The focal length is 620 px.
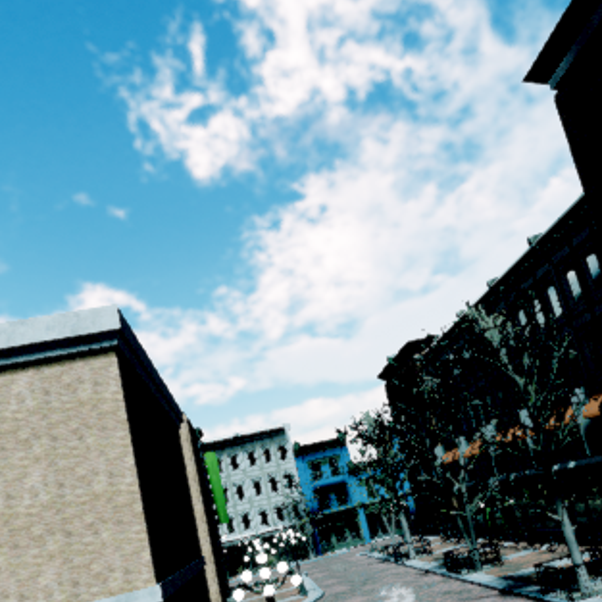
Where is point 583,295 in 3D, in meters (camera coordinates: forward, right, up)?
(24.64, 11.67, 0.15)

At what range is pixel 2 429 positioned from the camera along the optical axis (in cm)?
1507

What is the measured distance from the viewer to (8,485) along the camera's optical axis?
47.9ft

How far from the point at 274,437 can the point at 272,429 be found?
95cm

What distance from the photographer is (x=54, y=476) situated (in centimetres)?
1475

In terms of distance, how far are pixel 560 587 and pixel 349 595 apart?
13746 millimetres

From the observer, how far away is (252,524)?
59.1 m

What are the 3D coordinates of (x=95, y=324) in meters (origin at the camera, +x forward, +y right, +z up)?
(15.89, -5.04, -0.70)

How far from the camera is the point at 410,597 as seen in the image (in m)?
24.3

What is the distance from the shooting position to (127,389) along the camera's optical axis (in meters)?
16.6

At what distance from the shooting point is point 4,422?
596 inches

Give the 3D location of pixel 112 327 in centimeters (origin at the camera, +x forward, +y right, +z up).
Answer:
(1589, -463, -79)

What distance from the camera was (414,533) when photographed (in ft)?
190

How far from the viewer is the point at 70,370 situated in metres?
15.7

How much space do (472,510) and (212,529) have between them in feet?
61.7

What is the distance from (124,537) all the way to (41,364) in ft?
15.5
